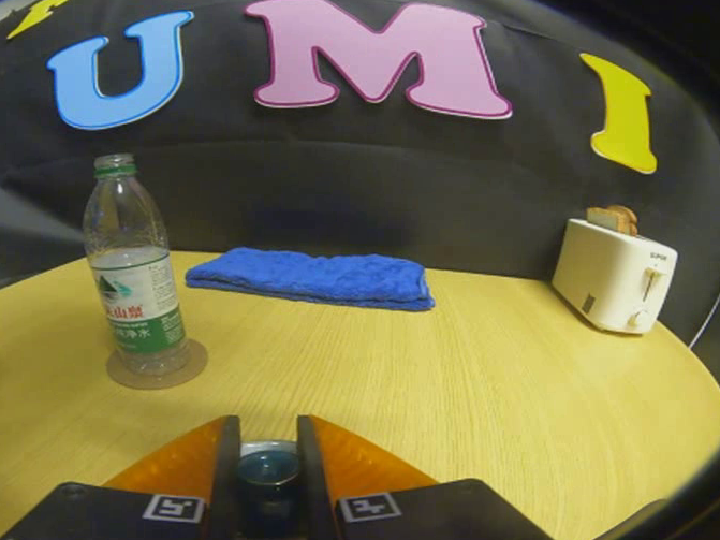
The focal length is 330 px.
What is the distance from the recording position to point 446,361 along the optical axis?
0.31 m

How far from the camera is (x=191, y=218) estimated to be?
0.55m

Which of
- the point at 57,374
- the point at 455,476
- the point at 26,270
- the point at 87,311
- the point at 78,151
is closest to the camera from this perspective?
the point at 455,476

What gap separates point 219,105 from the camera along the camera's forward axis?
407 mm

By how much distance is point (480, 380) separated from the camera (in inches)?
11.10

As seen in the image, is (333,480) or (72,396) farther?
(72,396)

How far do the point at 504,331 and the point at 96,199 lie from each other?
1.514 feet

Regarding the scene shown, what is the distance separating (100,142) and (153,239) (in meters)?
0.45

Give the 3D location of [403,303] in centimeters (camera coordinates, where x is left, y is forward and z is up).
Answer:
(-5.9, 42.4, -4.7)

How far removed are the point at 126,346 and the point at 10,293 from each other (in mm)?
457

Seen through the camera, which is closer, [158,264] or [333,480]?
[333,480]

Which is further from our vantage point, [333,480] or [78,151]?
[78,151]

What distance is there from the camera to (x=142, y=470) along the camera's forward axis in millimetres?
65

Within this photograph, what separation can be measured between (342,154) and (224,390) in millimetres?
403

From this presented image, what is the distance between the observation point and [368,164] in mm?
477

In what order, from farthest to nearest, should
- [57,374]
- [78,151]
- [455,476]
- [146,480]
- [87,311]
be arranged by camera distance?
[78,151], [87,311], [57,374], [455,476], [146,480]

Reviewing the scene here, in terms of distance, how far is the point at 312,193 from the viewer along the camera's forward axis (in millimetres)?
514

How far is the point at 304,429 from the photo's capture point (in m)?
0.12

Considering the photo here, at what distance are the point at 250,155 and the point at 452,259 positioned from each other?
39.4 cm

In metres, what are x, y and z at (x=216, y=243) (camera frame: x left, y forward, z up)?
(0.274, 0.587, 0.065)

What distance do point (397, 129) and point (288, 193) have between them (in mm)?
221

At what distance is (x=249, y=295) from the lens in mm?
426

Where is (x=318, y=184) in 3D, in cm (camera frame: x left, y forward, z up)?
(5.9, 50.4, 15.7)
